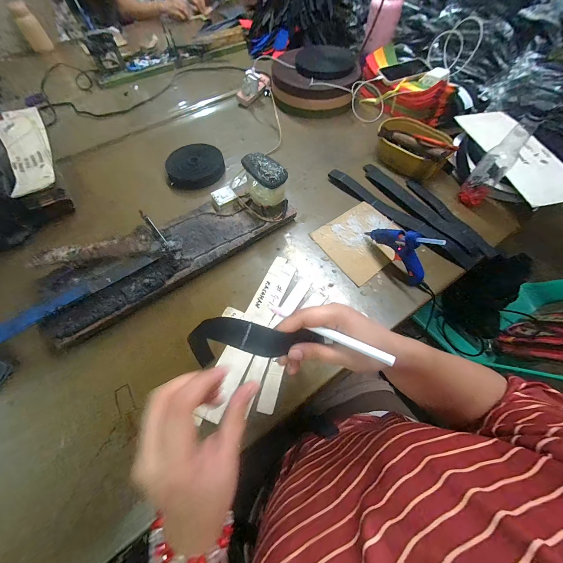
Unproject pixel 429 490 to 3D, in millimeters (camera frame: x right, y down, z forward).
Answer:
(118, 166, 198)

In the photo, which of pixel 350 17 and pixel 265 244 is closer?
pixel 265 244

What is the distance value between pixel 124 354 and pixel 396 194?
2.196ft

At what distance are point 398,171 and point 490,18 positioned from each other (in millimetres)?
454

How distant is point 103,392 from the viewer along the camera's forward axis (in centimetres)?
40.6

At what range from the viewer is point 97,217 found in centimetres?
61.7

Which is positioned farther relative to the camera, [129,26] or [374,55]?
[129,26]

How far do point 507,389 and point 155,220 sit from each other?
0.796 metres

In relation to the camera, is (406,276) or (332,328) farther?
(406,276)

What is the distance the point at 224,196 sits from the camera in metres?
0.548

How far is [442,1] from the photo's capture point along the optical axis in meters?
0.687

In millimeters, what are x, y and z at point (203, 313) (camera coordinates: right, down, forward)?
(-151, 61, 481)

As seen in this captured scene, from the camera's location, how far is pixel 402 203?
0.590 meters

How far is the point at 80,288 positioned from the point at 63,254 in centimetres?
7.2

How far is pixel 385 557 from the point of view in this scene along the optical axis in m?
0.178

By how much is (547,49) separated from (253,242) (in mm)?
776

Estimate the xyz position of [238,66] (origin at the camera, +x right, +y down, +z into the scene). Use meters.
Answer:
(-0.164, -0.814, 0.945)

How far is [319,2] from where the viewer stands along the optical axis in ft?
2.726

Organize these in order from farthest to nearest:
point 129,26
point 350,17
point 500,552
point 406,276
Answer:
point 129,26
point 350,17
point 406,276
point 500,552

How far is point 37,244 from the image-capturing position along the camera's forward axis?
1.790ft

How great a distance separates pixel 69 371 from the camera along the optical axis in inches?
16.25

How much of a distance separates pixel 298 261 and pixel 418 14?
0.883m

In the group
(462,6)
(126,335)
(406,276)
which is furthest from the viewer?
(462,6)
